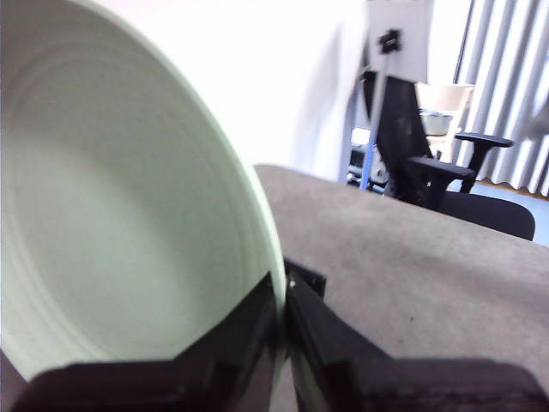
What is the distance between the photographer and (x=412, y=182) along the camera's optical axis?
154.5 centimetres

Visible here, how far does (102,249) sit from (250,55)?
822 mm

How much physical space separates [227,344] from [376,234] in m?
0.705

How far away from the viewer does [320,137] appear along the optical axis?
1.380m

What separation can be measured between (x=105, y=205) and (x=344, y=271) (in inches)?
20.60

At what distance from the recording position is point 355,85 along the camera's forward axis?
4.926 feet

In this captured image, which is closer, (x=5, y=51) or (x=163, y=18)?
(x=5, y=51)

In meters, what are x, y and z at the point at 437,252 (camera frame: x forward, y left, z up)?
(0.717, -0.288, -0.085)

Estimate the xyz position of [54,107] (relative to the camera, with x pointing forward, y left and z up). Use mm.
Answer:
(153, 89, 39)

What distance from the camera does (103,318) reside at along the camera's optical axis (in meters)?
0.182

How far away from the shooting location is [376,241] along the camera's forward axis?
0.737 metres

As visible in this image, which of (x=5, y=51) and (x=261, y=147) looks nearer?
(x=5, y=51)

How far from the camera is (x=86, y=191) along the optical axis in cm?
16.5

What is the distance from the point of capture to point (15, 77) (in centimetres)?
15.0

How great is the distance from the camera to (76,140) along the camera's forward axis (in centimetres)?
15.8

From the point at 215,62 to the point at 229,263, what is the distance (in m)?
0.750

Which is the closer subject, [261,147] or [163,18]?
[163,18]

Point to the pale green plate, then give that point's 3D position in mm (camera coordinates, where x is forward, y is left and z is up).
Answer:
(121, 231), at (166, 68, -11)
